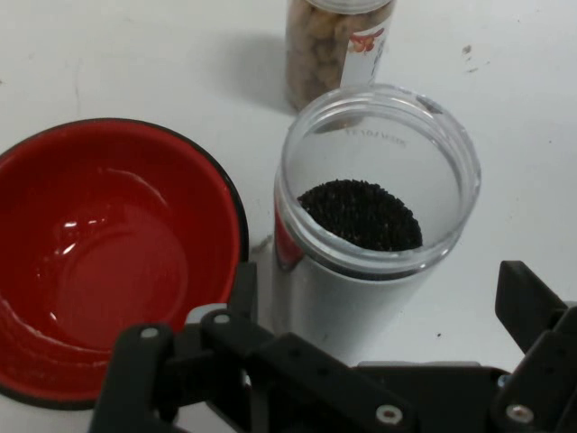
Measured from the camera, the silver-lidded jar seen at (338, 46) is 0.32m away.
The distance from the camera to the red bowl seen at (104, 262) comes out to 0.33m.
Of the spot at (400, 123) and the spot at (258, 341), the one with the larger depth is the spot at (400, 123).
